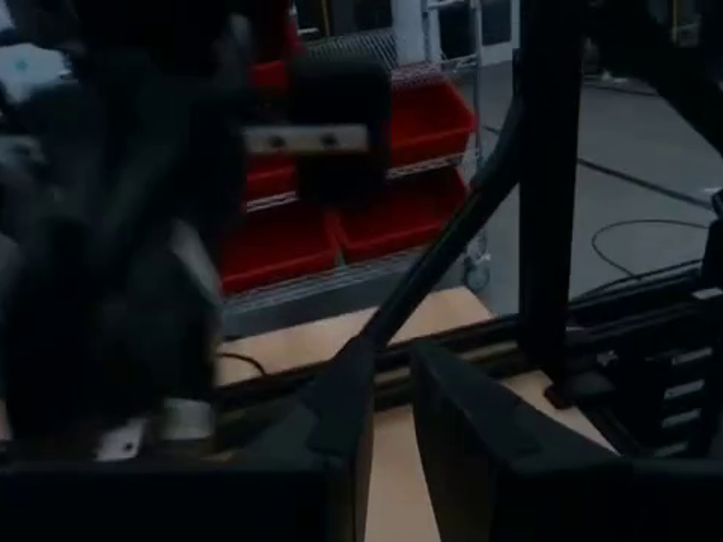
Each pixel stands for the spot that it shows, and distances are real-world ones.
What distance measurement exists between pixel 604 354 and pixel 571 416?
0.334 ft

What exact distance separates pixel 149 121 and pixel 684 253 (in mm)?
2638

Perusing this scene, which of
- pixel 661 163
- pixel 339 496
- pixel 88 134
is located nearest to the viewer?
pixel 339 496

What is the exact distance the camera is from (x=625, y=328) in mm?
510

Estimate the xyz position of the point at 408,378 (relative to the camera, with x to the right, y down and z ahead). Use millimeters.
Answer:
(46, 106, 479)

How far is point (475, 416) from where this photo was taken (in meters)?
0.069

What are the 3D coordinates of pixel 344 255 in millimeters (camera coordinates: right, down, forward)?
(-66, -58, 1809)

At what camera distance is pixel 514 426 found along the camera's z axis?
0.066 m

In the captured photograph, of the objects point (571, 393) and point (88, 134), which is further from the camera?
point (571, 393)

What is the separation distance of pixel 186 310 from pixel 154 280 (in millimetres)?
14

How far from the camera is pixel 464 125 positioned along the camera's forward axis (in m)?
1.747

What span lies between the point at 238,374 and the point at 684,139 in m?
4.112

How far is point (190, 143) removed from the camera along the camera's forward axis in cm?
16.8

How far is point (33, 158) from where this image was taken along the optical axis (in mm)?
188

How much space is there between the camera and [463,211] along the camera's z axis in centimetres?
41.8

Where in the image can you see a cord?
[255,363]

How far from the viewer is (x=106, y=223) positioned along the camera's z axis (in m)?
0.141

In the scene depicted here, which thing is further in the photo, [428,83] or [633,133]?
[633,133]
